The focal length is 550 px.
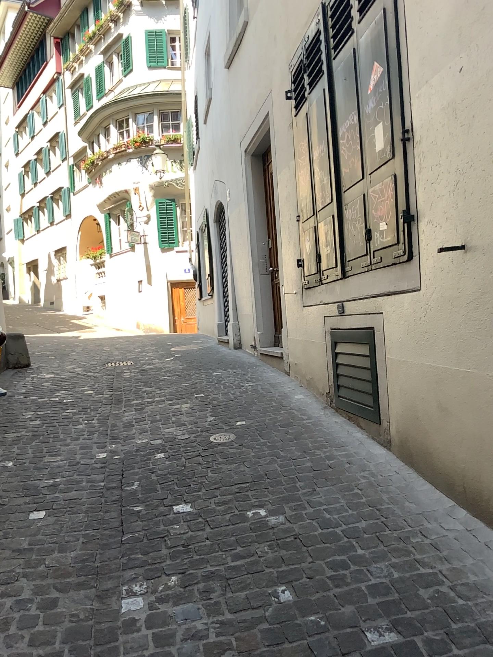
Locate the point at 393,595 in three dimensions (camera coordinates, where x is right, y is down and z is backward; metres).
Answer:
(0.54, 1.00, -2.05)

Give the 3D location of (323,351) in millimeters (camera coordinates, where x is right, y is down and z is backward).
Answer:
(645, 213, -4648)

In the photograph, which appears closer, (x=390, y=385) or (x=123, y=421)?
(x=390, y=385)

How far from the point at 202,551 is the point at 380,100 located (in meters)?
2.62

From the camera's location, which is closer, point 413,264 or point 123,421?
point 413,264

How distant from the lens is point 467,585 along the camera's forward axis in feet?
6.82

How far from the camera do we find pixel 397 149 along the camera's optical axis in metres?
2.99

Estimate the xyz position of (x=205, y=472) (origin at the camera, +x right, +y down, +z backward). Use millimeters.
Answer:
(-257, 889, -3342)

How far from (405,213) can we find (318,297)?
1721 millimetres

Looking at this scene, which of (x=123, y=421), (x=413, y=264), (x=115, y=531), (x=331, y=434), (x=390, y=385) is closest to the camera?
(x=115, y=531)

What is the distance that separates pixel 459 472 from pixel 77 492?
2.08 m

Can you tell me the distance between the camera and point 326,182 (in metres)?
4.17

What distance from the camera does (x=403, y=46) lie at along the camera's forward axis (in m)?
2.86

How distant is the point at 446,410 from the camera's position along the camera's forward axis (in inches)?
107

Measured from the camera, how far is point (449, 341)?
2.63 m

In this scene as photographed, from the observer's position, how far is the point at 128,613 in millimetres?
2070

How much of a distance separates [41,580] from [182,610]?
0.67 metres

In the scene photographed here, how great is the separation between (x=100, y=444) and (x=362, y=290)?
217cm

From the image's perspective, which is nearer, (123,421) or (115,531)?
(115,531)

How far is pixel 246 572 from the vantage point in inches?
89.3

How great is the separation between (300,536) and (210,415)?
81.1 inches

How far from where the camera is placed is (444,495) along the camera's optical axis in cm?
281

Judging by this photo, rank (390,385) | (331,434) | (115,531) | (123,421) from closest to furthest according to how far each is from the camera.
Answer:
(115,531) < (390,385) < (331,434) < (123,421)
